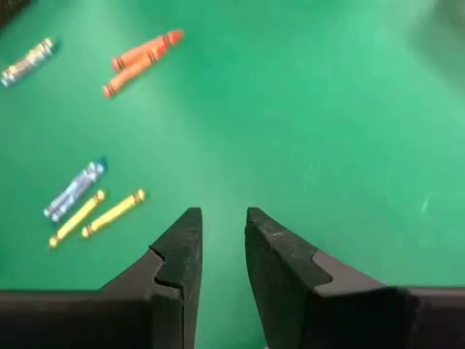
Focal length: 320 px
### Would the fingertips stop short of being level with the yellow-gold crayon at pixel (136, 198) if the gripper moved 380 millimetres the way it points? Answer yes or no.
no

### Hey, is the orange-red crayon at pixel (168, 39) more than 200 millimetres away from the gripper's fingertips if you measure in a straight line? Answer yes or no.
yes

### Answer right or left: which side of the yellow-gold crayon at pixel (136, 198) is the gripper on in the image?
right

